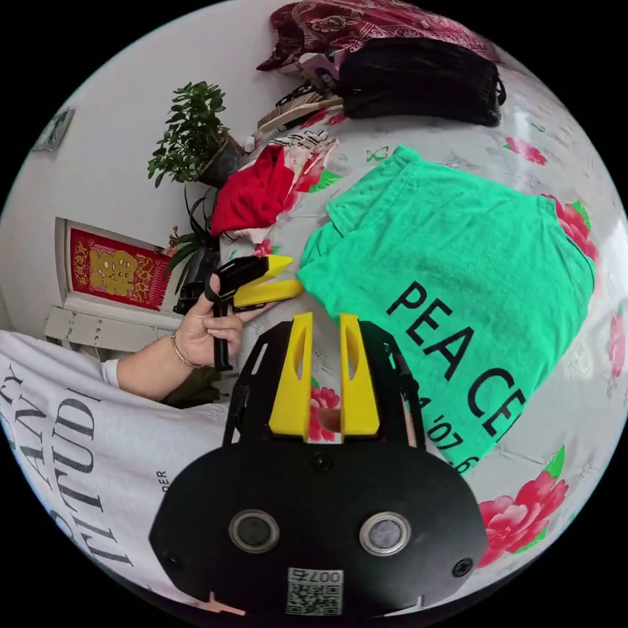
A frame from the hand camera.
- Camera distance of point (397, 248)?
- 0.220 m
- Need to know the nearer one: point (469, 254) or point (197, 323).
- Point (469, 254)
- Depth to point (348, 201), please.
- 0.272 m
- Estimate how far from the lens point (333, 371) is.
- 0.243 m
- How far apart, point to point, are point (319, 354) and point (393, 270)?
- 0.154 m
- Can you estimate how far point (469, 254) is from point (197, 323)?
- 0.374 m
